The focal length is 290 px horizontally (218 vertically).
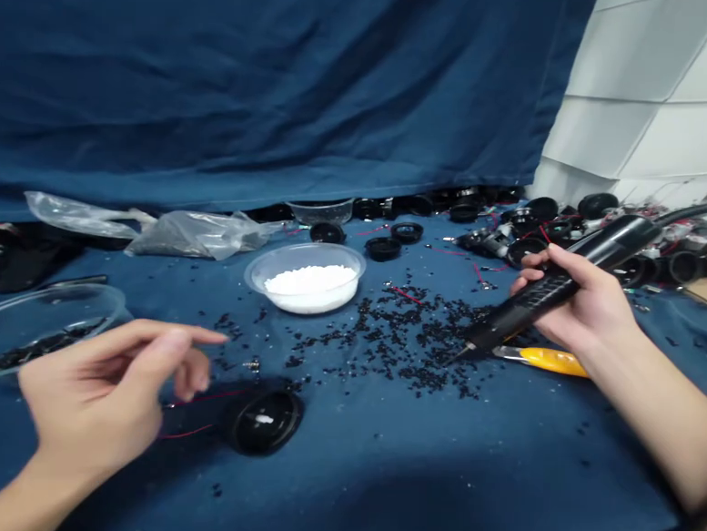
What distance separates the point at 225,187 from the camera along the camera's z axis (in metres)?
0.576

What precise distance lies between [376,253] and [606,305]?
32.2 centimetres

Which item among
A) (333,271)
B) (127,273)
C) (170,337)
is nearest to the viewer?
(170,337)

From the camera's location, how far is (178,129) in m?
0.512

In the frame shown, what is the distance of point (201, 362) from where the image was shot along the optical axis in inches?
7.68

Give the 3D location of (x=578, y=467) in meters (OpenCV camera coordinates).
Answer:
(0.169, 0.203, 0.178)

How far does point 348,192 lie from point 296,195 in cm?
9.6

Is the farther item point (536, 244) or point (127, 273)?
point (127, 273)

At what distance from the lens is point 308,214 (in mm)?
604

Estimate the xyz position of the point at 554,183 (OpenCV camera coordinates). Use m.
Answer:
(0.421, -0.231, 0.574)

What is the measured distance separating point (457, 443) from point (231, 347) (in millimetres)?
259

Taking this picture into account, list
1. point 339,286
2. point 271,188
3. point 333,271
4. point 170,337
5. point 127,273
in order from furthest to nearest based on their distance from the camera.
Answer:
point 271,188
point 127,273
point 333,271
point 339,286
point 170,337

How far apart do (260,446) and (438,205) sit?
0.604 metres

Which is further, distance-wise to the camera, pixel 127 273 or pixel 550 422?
pixel 127 273

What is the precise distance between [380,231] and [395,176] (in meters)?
0.140

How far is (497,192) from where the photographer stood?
0.622 meters

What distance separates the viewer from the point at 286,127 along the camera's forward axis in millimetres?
507

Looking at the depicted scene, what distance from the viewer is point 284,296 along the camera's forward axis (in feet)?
1.176

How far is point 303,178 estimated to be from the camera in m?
0.570

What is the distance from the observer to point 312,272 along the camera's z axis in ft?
1.357

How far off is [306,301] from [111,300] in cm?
18.7

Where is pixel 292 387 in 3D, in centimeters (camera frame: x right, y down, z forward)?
(-5.8, 15.6, 27.8)
